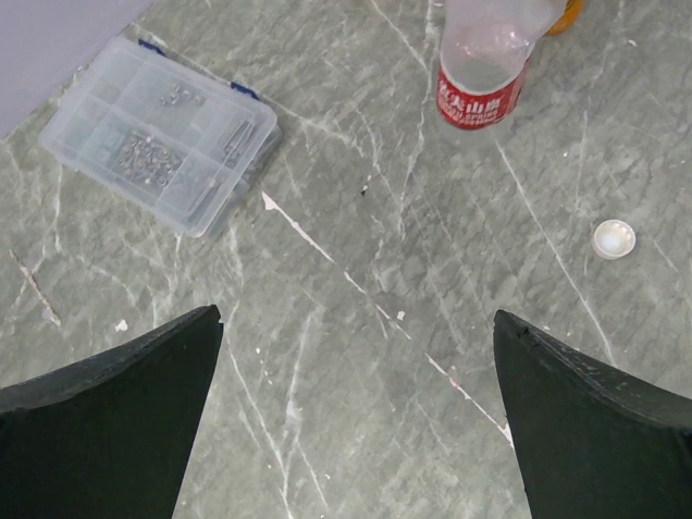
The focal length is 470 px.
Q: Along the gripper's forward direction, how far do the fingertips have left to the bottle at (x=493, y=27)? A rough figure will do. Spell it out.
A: two hundred twelve millimetres
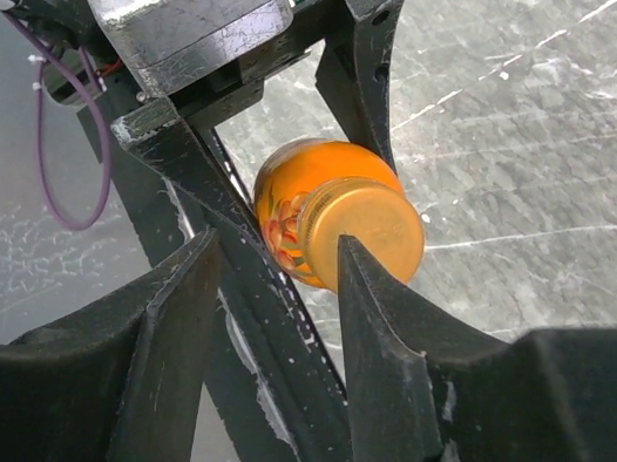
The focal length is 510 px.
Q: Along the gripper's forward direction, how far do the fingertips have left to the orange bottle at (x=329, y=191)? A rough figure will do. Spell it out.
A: twenty-six millimetres
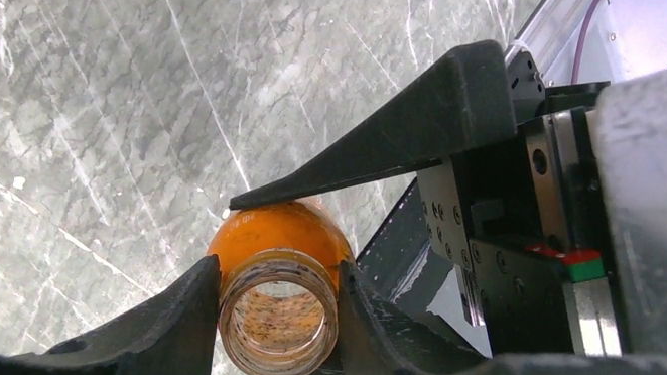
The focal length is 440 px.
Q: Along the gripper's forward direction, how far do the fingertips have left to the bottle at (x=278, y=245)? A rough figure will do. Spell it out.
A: nine millimetres
